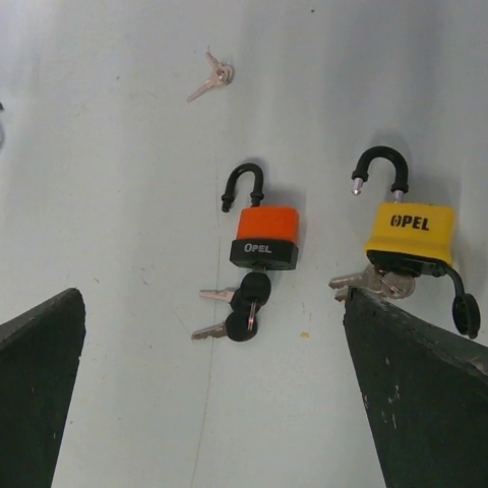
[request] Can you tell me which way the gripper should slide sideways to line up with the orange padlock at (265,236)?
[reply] Right
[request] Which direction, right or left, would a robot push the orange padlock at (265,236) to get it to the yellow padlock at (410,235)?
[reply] Right
